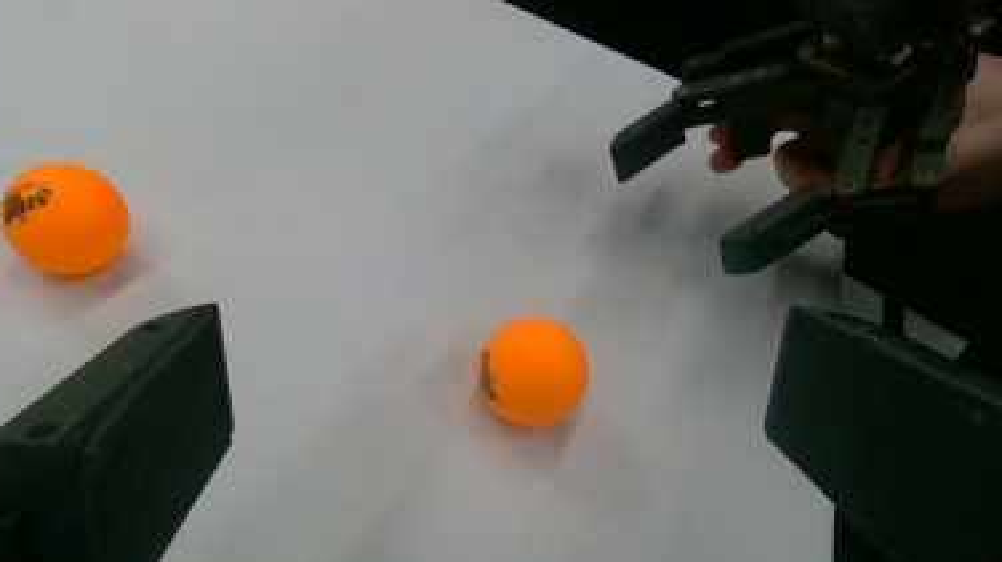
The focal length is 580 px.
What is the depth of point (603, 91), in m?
0.410
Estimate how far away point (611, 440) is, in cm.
22.5
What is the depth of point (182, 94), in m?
0.305
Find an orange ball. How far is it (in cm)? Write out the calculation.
Position in the image: (65, 219)
Edges: (24, 259), (103, 179)
Size in pixels = √((103 - 24)² + (259 - 179)²) = 112 px
Physical size ≈ 3.8 cm
Distance = focal length × physical size / size in pixels = 580 × 3.8 / 112 = 19.7 cm
